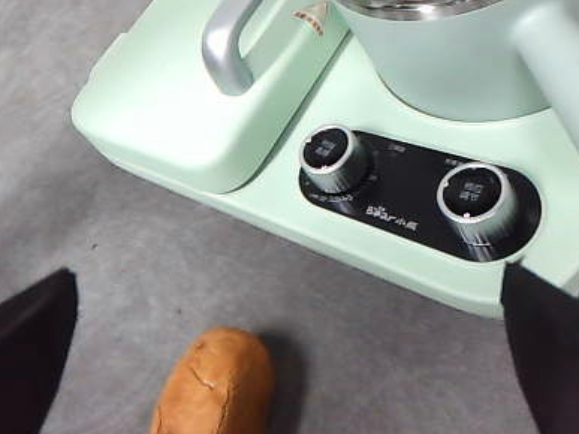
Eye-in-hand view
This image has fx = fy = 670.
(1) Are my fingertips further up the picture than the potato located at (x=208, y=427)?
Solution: Yes.
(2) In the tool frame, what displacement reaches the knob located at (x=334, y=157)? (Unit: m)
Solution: In the end effector's own frame, reaching the knob located at (x=334, y=157) takes a move of 0.023 metres right, 0.070 metres down and 0.217 metres forward.
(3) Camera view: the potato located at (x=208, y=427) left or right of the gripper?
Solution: Left, no doubt.
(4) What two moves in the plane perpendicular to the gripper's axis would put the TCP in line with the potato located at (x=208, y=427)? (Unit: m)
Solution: Move the gripper 0.039 metres left and 0.180 metres down.
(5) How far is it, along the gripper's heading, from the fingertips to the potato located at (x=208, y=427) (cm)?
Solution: About 14.7 centimetres, forward only.
